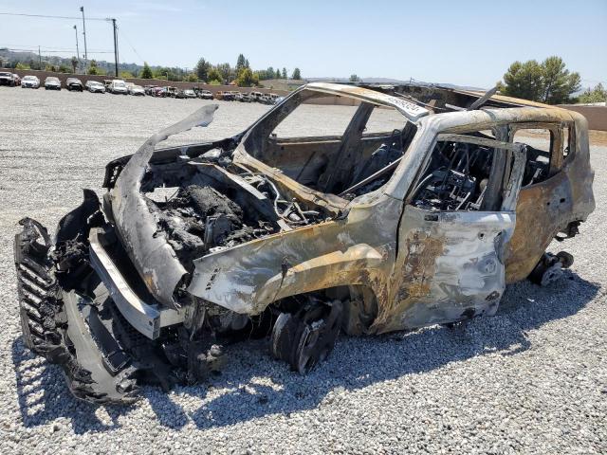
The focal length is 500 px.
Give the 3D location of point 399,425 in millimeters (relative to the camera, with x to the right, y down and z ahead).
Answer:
(612, 1257, 3152)

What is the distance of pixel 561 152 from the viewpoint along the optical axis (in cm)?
477

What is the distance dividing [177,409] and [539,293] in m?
3.95

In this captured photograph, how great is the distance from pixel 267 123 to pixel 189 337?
2.77m

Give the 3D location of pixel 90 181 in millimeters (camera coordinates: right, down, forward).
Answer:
(-3579, -773, 8336)

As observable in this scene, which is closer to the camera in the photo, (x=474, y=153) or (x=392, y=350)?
(x=392, y=350)

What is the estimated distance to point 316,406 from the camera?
10.7 feet

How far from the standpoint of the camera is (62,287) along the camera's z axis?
12.7ft

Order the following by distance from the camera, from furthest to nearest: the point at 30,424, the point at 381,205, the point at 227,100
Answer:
the point at 227,100 > the point at 381,205 > the point at 30,424

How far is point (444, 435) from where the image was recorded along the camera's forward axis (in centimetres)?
311

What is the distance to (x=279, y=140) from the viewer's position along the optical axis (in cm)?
539

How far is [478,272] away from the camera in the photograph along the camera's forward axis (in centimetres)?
400

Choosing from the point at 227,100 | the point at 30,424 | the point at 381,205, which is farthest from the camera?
the point at 227,100

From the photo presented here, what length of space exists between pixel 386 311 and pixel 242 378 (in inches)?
45.8

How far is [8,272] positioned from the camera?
15.6 feet

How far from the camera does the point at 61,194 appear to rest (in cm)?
748

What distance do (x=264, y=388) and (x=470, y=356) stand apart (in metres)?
1.73

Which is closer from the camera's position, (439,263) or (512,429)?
(512,429)

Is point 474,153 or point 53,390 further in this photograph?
point 474,153

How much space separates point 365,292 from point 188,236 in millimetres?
1337

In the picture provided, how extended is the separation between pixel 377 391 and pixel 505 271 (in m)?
1.92

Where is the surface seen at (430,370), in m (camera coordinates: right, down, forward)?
(0.96, 1.08, 3.77)

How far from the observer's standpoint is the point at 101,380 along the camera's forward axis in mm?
3096
